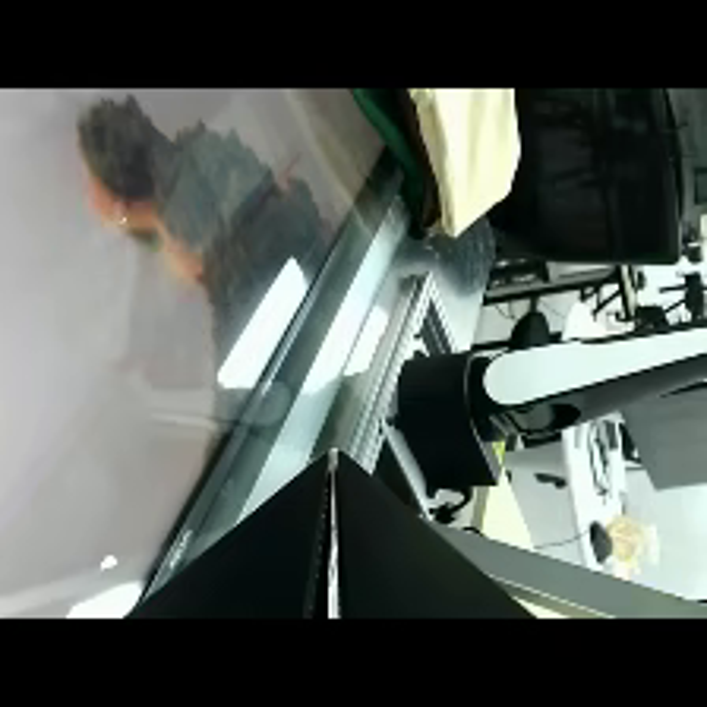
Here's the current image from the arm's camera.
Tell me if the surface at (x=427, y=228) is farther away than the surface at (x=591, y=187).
no
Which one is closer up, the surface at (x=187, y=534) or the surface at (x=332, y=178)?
surface at (x=187, y=534)
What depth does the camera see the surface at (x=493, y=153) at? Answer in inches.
35
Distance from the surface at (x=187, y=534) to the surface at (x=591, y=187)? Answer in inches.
53
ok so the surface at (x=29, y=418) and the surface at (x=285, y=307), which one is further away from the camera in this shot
surface at (x=285, y=307)
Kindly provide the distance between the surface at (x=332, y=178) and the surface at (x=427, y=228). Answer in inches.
7
